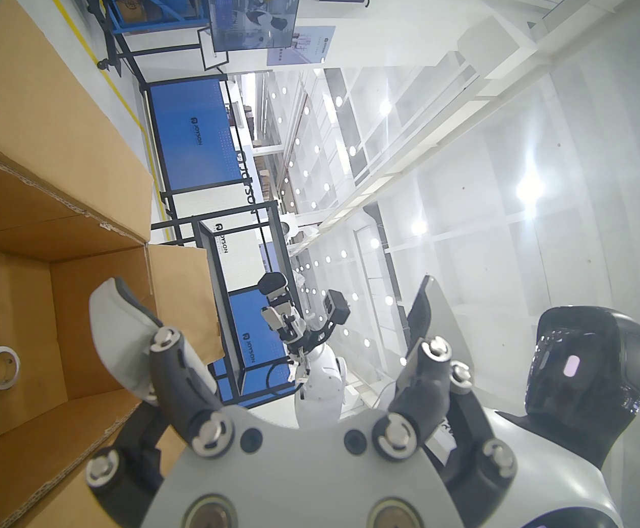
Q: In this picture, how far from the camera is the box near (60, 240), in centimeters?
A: 28.2 centimeters
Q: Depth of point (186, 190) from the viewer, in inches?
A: 119.6 inches
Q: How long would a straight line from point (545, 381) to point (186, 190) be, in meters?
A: 3.569 meters
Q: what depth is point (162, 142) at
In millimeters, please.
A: 3011 millimeters
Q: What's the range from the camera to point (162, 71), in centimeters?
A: 291.0 centimeters
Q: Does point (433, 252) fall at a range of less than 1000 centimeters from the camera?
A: Yes
